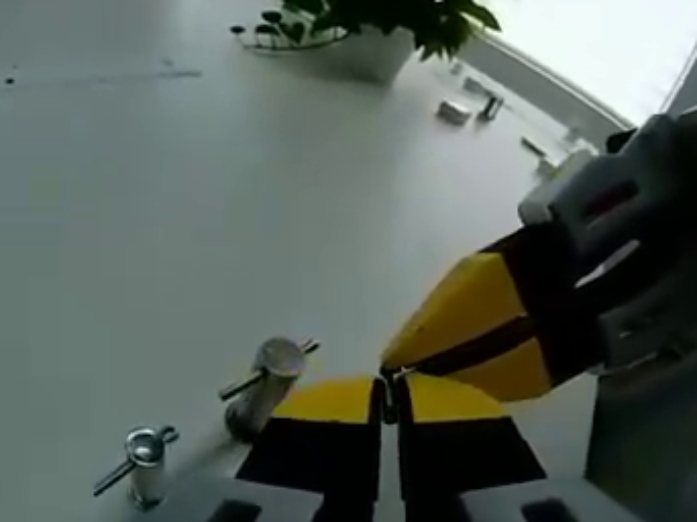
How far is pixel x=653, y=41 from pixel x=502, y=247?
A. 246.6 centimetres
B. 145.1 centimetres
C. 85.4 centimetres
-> A.
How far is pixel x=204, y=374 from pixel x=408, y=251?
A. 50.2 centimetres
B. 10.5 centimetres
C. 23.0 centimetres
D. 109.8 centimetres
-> C.
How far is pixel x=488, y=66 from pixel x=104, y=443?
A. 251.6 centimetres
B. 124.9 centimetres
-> A.
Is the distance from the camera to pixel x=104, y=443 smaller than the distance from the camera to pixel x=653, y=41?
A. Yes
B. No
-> A.
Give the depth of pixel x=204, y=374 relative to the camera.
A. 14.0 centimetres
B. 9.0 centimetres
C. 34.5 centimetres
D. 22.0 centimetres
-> D.
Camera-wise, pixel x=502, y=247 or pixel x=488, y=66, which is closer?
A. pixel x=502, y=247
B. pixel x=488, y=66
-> A.
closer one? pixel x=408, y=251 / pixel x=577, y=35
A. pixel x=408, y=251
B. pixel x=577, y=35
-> A.
